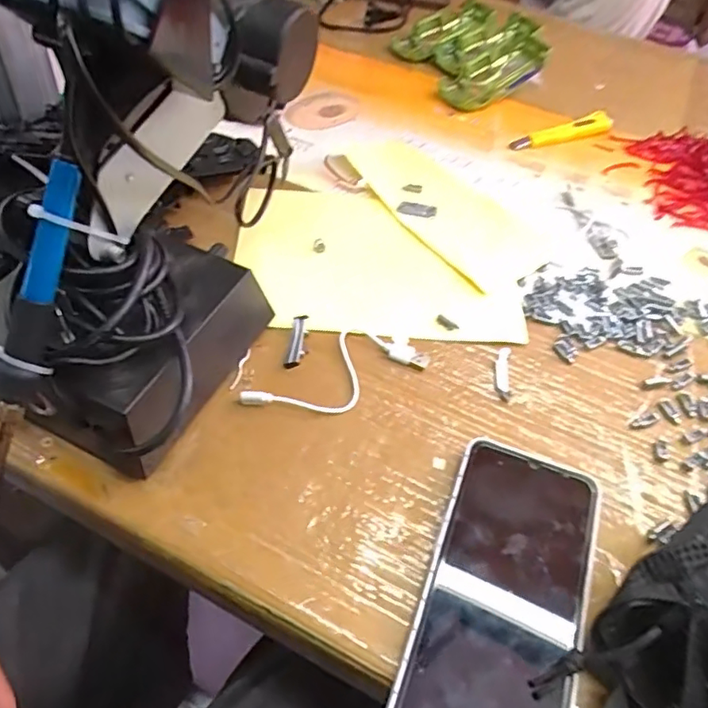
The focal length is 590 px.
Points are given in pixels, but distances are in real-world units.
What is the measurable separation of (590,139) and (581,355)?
1.017 ft

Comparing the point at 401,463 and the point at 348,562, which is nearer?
the point at 348,562

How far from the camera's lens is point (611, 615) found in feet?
0.90

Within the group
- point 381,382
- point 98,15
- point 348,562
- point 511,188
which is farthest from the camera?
point 511,188

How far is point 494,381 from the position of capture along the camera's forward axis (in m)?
0.40

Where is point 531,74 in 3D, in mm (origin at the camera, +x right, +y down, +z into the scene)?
(196, -309, 656)

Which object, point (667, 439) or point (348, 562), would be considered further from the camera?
point (667, 439)

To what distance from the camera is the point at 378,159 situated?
56.1 centimetres

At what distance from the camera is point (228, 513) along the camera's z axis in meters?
0.32

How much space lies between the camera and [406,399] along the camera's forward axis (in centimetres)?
38.4

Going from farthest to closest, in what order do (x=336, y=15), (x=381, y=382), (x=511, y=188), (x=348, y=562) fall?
(x=336, y=15) → (x=511, y=188) → (x=381, y=382) → (x=348, y=562)

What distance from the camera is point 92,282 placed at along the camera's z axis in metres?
0.30

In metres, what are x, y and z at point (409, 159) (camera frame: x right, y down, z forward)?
(0.053, -0.184, 0.563)

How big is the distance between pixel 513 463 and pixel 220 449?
17.1 cm

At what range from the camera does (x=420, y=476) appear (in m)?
0.35

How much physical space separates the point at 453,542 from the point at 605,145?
1.591ft

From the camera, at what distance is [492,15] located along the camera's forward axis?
71.8 centimetres

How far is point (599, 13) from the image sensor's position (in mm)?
1172

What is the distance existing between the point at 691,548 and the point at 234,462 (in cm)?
23.6

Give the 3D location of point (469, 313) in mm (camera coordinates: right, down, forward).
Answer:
(85, -30, 435)

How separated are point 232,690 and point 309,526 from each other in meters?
0.28

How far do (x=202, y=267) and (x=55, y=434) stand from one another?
12.9 centimetres

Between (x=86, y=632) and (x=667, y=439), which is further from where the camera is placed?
(x=86, y=632)
